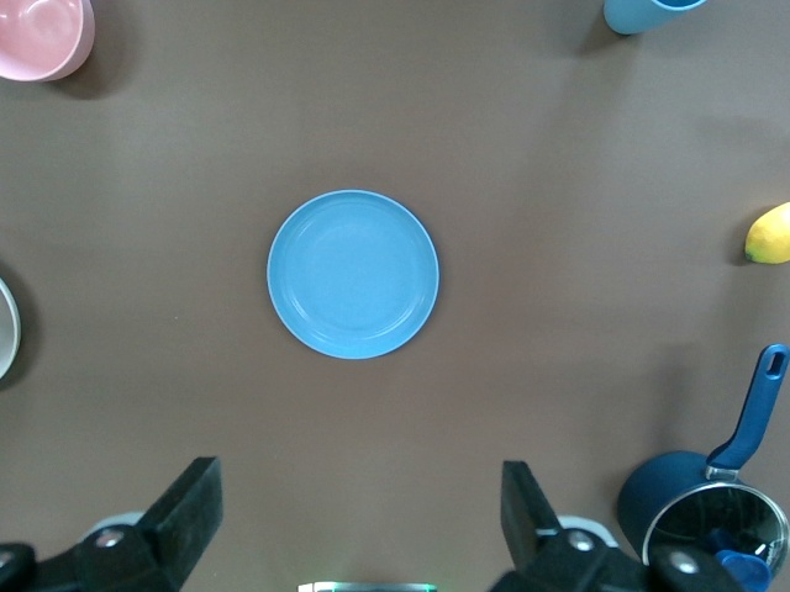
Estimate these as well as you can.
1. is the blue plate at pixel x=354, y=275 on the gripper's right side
No.
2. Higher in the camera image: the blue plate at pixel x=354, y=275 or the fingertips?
The blue plate at pixel x=354, y=275.
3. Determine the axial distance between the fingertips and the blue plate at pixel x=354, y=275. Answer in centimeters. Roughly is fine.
41cm.
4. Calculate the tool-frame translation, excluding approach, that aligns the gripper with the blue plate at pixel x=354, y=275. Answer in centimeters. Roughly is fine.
4cm left / 4cm up.
